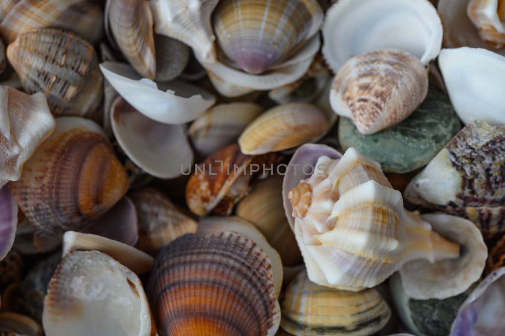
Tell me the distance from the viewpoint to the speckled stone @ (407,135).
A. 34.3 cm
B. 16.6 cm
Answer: B.
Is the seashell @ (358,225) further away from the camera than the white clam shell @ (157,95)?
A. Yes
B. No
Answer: B.
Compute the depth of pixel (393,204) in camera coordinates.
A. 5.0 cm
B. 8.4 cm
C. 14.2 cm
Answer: C.
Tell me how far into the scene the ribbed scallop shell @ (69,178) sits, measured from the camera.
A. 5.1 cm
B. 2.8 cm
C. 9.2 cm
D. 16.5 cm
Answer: D.
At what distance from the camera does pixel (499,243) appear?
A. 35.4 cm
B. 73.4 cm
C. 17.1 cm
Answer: C.
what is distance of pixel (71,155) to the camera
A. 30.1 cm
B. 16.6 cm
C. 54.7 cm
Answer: B.
